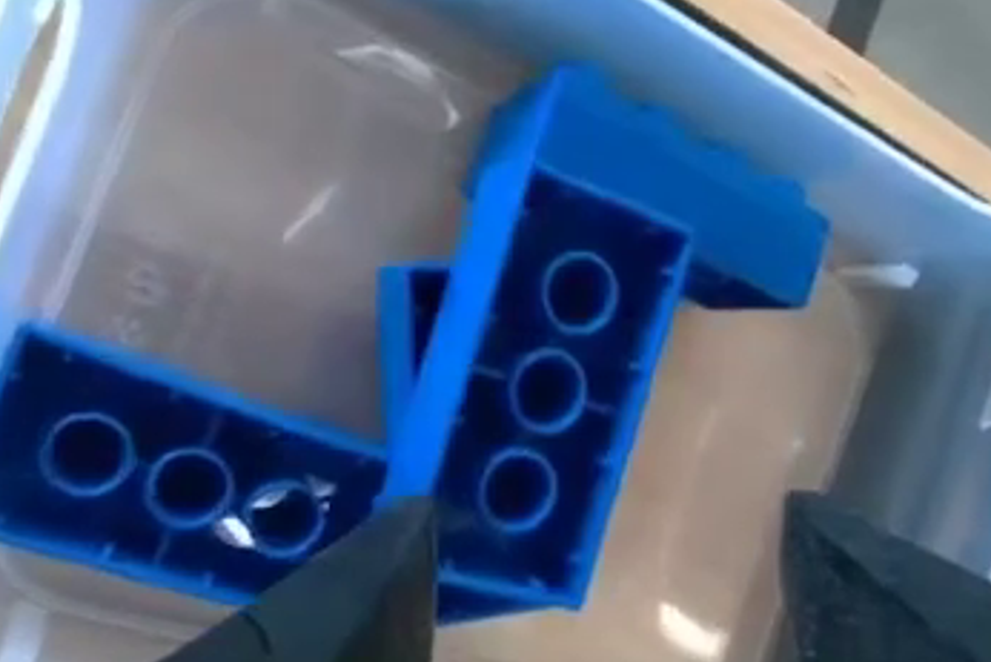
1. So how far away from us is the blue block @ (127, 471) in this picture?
5.6 inches
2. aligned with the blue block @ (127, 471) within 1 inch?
no
